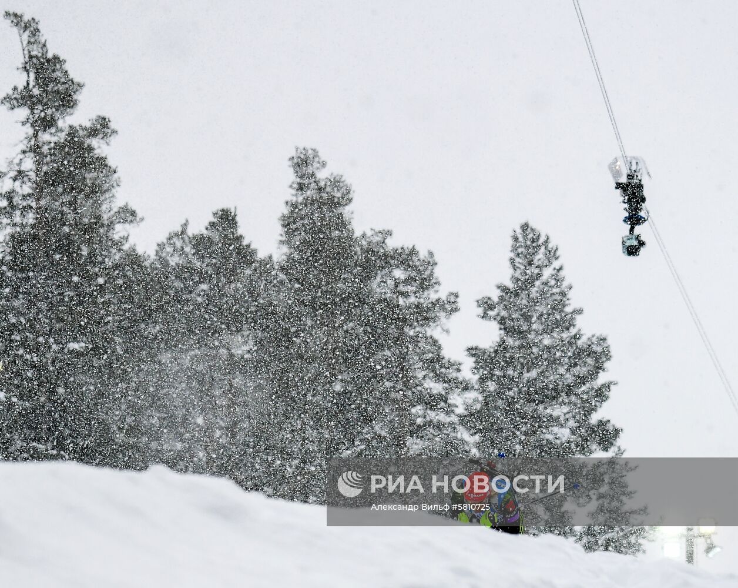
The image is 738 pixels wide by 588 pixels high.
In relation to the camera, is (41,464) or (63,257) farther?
(63,257)

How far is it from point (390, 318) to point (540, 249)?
6.64 metres

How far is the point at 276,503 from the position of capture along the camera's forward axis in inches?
200

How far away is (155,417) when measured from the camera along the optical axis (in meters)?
16.9

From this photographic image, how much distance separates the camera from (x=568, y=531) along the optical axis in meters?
21.0

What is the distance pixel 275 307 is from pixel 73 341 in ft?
15.8

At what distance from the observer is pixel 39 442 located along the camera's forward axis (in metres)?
14.8

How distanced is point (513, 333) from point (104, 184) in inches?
479

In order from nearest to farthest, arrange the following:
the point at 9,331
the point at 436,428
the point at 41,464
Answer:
1. the point at 41,464
2. the point at 9,331
3. the point at 436,428

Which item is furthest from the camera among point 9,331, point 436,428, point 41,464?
point 436,428

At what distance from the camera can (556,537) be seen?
8.00m

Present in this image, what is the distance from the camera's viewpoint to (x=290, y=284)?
18.1 meters

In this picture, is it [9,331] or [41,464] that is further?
[9,331]

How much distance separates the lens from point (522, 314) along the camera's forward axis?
20.8 m

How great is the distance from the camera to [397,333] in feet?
57.8

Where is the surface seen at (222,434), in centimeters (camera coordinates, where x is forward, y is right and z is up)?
(1736, -370, -355)

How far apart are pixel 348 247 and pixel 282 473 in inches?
238

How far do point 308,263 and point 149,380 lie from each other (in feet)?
16.3

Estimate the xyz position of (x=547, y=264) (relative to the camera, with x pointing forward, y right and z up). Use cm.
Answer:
(2153, 562, 93)

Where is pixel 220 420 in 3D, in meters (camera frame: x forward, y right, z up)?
(17.39, -3.78, -3.21)

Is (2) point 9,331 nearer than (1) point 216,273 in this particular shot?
Yes

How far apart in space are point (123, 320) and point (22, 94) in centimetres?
597

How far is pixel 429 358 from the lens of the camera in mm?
17969
